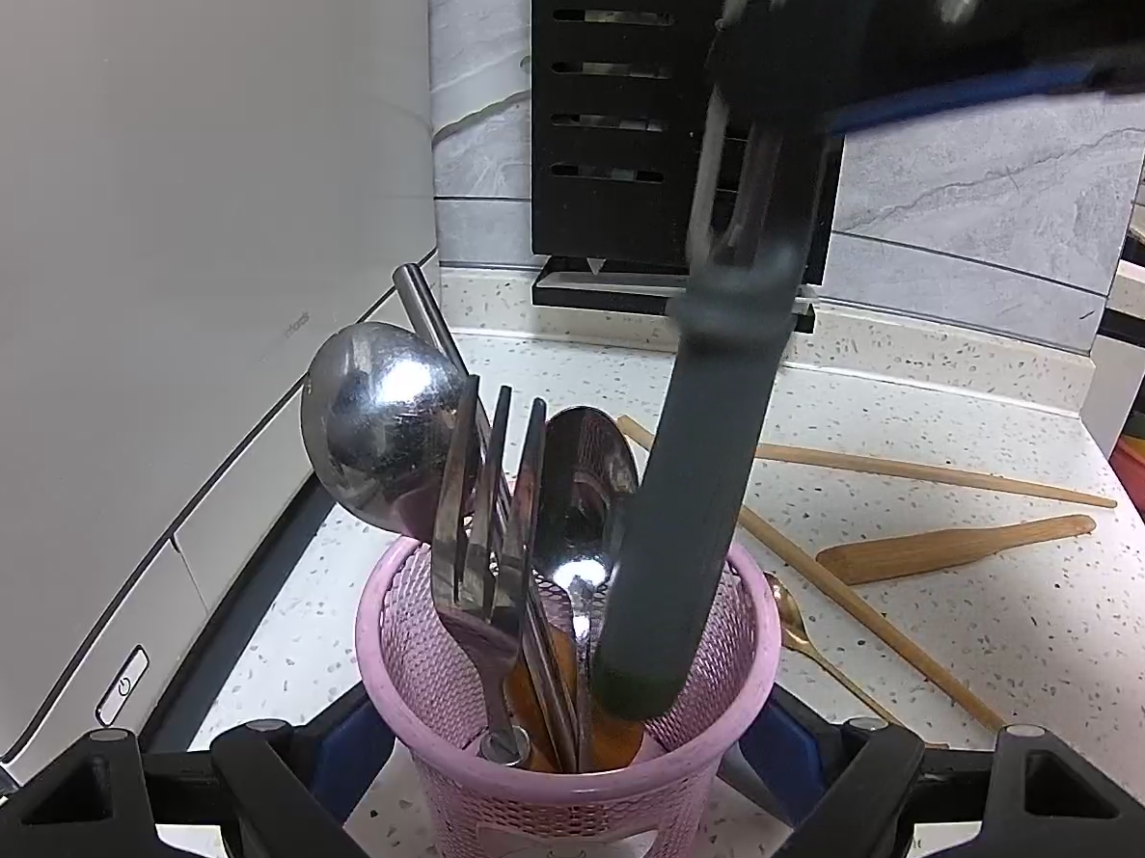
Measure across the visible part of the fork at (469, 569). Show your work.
Physical span ≈ 1.8 cm
Endpoints: (430, 568), (529, 572)
Span in the image = sqrt((529 - 430)^2 + (572 - 568)^2) = 99 px
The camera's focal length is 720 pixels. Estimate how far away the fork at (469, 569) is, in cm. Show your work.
Depth = focal length * physical span / span in the image = 720 * 1.8 / 99 = 13.1 cm
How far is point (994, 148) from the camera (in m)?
0.32
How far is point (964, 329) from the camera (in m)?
0.40
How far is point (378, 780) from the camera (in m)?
0.21
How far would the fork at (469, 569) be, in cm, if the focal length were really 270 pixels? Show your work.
Depth = focal length * physical span / span in the image = 270 * 1.8 / 99 = 4.9 cm
